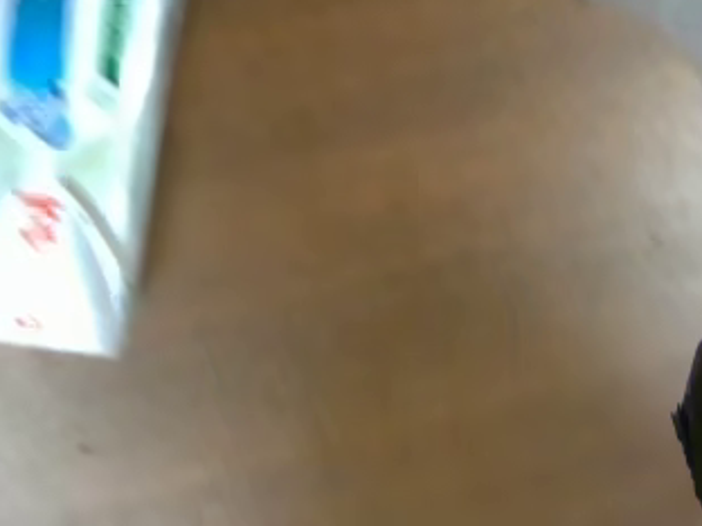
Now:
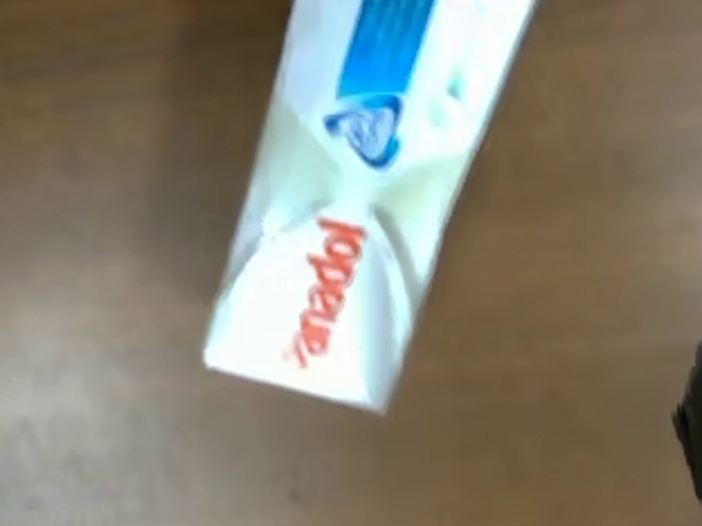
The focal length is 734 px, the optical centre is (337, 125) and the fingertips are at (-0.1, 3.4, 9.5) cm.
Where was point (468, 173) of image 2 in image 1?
[148, 143]
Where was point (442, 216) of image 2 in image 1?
[126, 183]
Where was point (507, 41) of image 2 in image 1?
[149, 30]
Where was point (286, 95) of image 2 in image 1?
out of view
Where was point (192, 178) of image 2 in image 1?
out of view
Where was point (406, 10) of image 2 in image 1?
[51, 11]
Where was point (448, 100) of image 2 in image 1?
[106, 83]
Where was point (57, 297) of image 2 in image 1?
out of view
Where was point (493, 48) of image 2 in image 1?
[138, 36]
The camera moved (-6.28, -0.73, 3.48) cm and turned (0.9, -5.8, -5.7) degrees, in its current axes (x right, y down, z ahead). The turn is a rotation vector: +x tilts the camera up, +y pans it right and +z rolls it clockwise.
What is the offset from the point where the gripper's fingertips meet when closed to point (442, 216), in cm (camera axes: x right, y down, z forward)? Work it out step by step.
In image 1: (126, 183)
Lens distortion: small
Without the rotation = (126, 183) rotated by (-0.9, 5.8, 5.7) degrees = (199, 176)
Disparity in x = 199 - 442 = -243 px
Pixels from centre = 199 - 337 = -138 px
Depth = (focal length × move right - pixels from centre × move ahead) / disparity = (734 × (-6.28) - (-138) × 3.48) / (-243) = (-4609.52 - (-480.24)) / (-243) = -4129.28 / (-243) = 17.0 cm
Right of the camera = (x - centre x) × depth / focal length = (442 - 337) × 17.0 / 734 = 2.4 cm
Down from the camera = (y - centre y) × depth / focal length = (216 - 125) × 17.0 / 734 = 2.1 cm
Offset = (right, down, depth) - fingertips = (2.4, 2.1, 17.0) - (-0.1, 3.4, 9.5) = (2.5, -1.3, 7.5) cm
Between the fingers? no
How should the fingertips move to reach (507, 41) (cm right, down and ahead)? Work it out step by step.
In image 1: (149, 30)
Lens distortion: small
Without the rotation = (149, 30) rotated by (-0.9, 5.8, 5.7) degrees = (236, 29)
Disparity in x = 236 - 507 = -271 px
Pixels from centre = 236 - 337 = -101 px
Depth = (focal length × move right - pixels from centre × move ahead) / disparity = (734 × (-6.28) - (-101) × 3.48) / (-271) = (-4609.52 - (-351.48)) / (-271) = -4258.04 / (-271) = 15.7 cm
Right of the camera = (x - centre x) × depth / focal length = (507 - 337) × 15.7 / 734 = 3.6 cm
Down from the camera = (y - centre y) × depth / focal length = (41 - 125) × 15.7 / 734 = -1.8 cm
Offset = (right, down, depth) - fingertips = (3.6, -1.8, 15.7) - (-0.1, 3.4, 9.5) = (3.7, -5.2, 6.2) cm
Between the fingers? no
